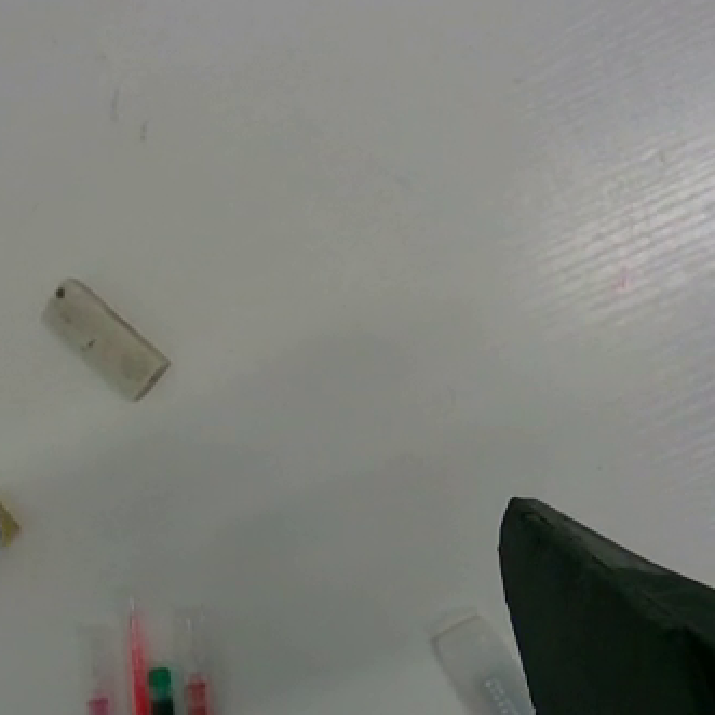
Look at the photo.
Prompt: Measuring the grey eraser's sideways offset from the gripper along the camera's right-to-left axis, is it positive or negative?
[A] negative
[B] positive
Response: B

Prompt: If the left half of the photo were blacked out, could you still see the grey eraser?
[A] no
[B] yes
Response: A

